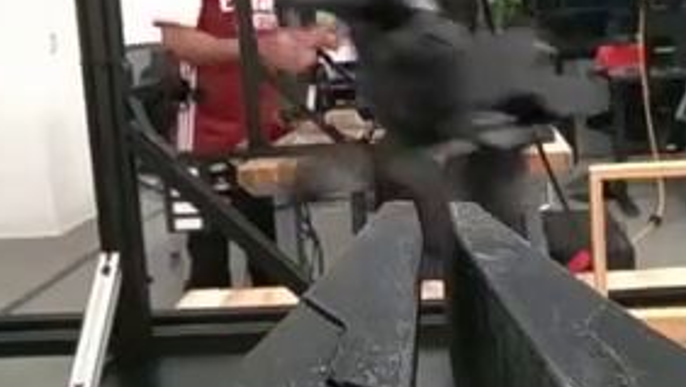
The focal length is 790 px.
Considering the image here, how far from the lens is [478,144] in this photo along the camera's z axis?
0.415m

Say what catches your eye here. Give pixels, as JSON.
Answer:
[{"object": "person", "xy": [227, 45]}]

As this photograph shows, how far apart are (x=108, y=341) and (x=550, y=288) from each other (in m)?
0.759

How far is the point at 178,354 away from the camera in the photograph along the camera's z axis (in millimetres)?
824

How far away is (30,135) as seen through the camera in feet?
13.818

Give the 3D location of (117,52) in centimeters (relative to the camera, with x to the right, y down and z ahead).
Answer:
(-23.1, -14.6, 81.5)

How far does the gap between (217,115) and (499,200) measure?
6.411 ft

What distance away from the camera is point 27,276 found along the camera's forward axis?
150.57 inches

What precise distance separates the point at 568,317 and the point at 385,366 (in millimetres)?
19

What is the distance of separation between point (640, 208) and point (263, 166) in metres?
2.487

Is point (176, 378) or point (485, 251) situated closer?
point (485, 251)

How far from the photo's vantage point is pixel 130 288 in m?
0.829

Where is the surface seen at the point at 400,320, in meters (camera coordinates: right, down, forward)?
(0.005, 0.011, 0.074)

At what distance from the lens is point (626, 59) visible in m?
3.701

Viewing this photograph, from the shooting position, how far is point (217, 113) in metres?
2.312

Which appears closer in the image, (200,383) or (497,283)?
(497,283)

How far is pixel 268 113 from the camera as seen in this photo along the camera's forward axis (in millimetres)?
2145
